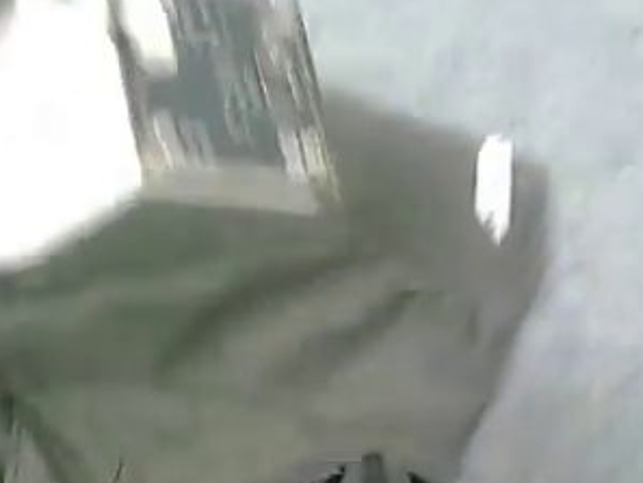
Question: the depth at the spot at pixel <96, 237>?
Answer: 32.9 centimeters

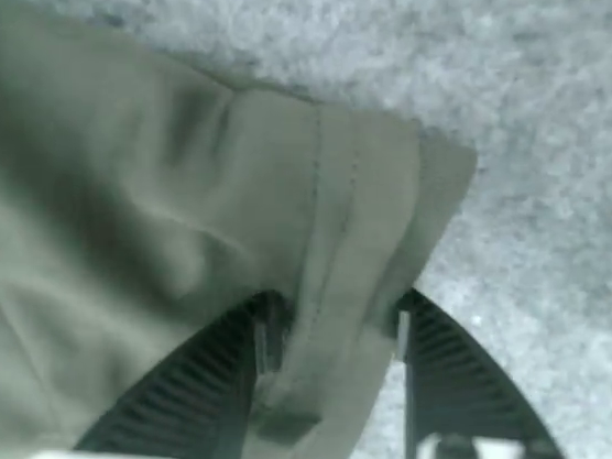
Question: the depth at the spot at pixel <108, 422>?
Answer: 8.5 centimeters

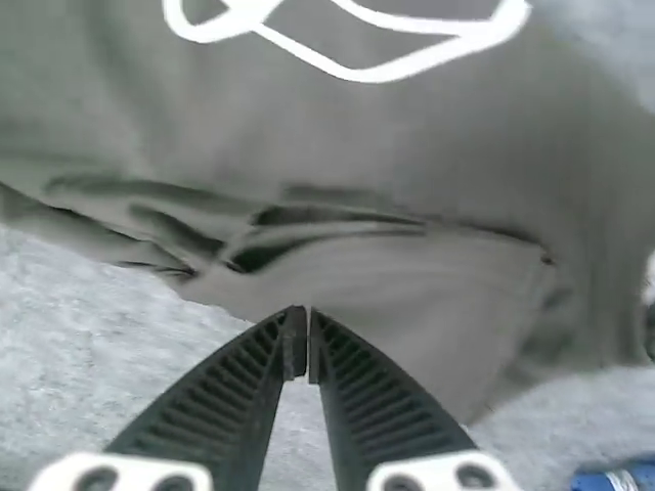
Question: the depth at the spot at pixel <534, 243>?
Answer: 16.9 centimeters

